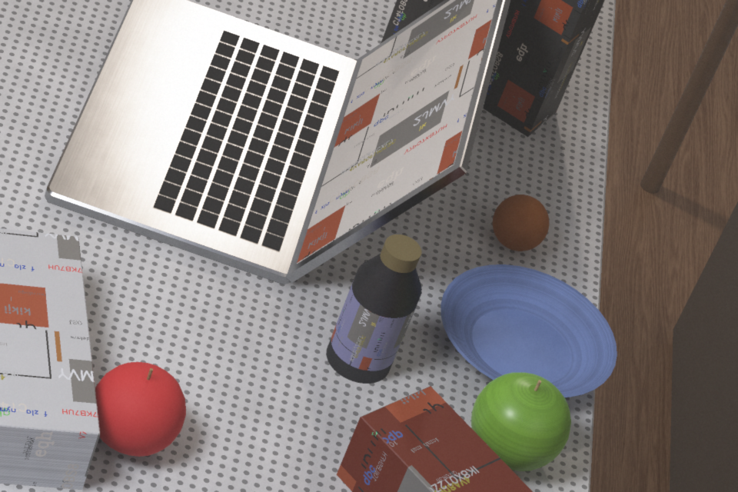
Q1. I'd like to know the distance between the laptop at (274,131) and the ball at (520,222). No need to be exact. Reply in plain English.
A1. Best guess: 0.2 m.

Q2. I'd like to know the distance between the plate at (528,327) and the bottle at (377,312). No need to be exact. Reply in plain English.
A2. Best guess: 0.2 m.

Q3. I'd like to know the distance between the surface at (74,334) and the surface at (48,481). No need to be exact. Reply in plain English.
A3. Best guess: 0.1 m.

Q4. I'd like to know the distance between the surface at (657,217) and the surface at (148,81). No need to be exact. Reply in plain English.
A4. Best guess: 1.5 m.

Q5. At what distance from the camera does the bottle at (377,312) appear? No need to be exact. Reply in plain English.
A5. The depth is 2.2 m.

Q6. Can you tell me whether the plate at (528,327) or the surface at (657,217) is closer to the camera? Reply in plain English.
A6. I'd say the plate at (528,327).

